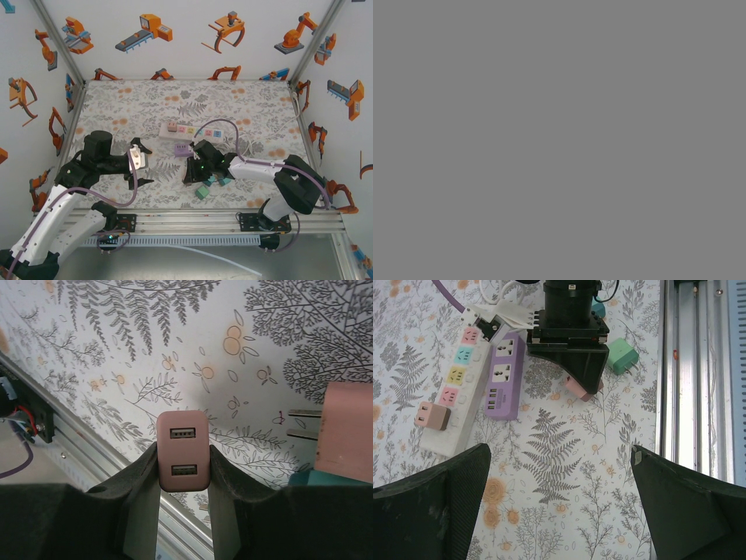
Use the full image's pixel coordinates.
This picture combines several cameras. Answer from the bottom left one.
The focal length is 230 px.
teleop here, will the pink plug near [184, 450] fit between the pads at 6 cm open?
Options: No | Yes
Yes

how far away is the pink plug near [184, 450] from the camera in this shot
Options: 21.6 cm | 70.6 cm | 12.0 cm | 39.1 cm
12.0 cm

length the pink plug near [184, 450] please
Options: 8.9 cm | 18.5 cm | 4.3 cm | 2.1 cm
4.3 cm

